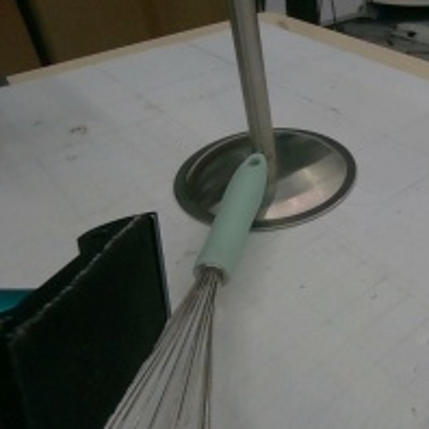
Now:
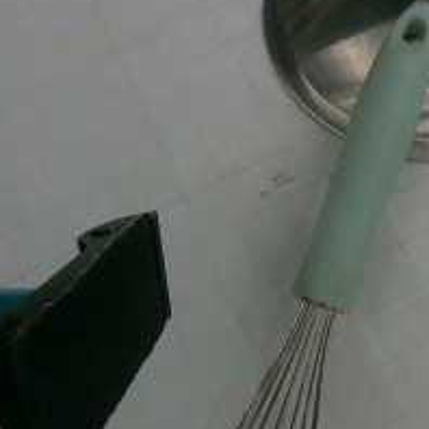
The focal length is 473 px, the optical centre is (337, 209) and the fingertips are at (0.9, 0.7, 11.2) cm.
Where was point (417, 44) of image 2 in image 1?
[255, 165]
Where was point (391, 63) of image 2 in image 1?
[243, 174]
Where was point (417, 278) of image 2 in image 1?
[281, 281]
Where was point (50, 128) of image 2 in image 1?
[34, 259]
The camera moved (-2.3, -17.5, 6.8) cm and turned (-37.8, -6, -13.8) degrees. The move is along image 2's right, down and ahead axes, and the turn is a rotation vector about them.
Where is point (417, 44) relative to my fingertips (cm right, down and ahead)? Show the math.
Match in image 1: (255, 165)
Lens distortion: small
Without the rotation = (255, 165) rotated by (37.8, 6, 13.8) degrees = (351, -249)
Parallax in y = -249 - 44 = -293 px
Pixels from centre = -249 - 209 = -458 px
Depth = (focal length * move down - pixels from centre * move ahead) / parallax = (473 * (-17.5) - (-458) * 6.8) / (-293) = (-8277.5 - (-3114.4)) / (-293) = -5163.1 / (-293) = 17.6 cm
Right of the camera = (x - centre x) * depth / focal length = (417 - 337) * 17.6 / 473 = 3.0 cm
Down from the camera = (y - centre y) * depth / focal length = (44 - 209) * 17.6 / 473 = -6.1 cm
From the fingertips = (right, down, depth) - fingertips = (3.0, -6.1, 17.6) - (0.9, 0.7, 11.2) = (2.1, -6.8, 6.4) cm
Between the fingers? no
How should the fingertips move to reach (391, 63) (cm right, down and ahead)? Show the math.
Match in image 1: (243, 174)
Lens distortion: small
Without the rotation = (243, 174) rotated by (37.8, 6, 13.8) degrees = (333, -236)
Parallax in y = -236 - 63 = -299 px
Pixels from centre = -236 - 209 = -445 px
Depth = (focal length * move down - pixels from centre * move ahead) / parallax = (473 * (-17.5) - (-445) * 6.8) / (-299) = (-8277.5 - (-3026)) / (-299) = -5251.5 / (-299) = 17.6 cm
Right of the camera = (x - centre x) * depth / focal length = (391 - 337) * 17.6 / 473 = 2.0 cm
Down from the camera = (y - centre y) * depth / focal length = (63 - 209) * 17.6 / 473 = -5.4 cm
From the fingertips = (right, down, depth) - fingertips = (2.0, -5.4, 17.6) - (0.9, 0.7, 11.2) = (1.1, -6.1, 6.4) cm
Between the fingers? no
